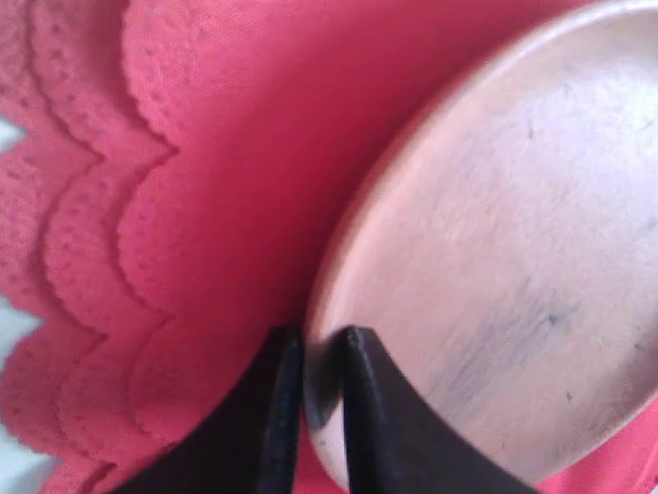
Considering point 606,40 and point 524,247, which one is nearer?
point 606,40

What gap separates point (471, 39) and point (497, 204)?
0.04 metres

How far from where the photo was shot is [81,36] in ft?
0.27

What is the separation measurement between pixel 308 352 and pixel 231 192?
3.5 centimetres

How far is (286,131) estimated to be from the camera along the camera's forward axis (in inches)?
4.12

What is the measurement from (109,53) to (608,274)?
0.15 meters

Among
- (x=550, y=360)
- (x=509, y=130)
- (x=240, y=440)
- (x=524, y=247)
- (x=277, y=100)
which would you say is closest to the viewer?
(x=240, y=440)

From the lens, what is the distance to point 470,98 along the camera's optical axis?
11.2 centimetres

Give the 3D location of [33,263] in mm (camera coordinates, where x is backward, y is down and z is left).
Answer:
(-97, 3, 54)

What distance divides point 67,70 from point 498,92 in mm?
85

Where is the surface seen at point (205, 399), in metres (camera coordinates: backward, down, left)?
(-0.128, 0.036, 0.029)

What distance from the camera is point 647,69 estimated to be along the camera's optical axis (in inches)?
5.03

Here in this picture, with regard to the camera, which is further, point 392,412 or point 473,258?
point 473,258

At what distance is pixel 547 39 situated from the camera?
108 mm

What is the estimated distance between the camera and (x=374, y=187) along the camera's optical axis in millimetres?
111

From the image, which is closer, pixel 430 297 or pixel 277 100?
pixel 277 100

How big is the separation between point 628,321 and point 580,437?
46 mm

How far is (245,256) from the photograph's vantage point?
114mm

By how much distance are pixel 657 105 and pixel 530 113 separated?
0.04m

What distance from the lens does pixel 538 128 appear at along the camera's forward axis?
0.12 metres

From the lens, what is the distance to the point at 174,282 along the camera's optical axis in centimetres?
11.0

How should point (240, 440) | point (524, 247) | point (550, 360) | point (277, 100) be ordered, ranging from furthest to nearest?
1. point (550, 360)
2. point (524, 247)
3. point (277, 100)
4. point (240, 440)

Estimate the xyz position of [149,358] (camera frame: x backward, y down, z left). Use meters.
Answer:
(-0.117, 0.024, 0.039)
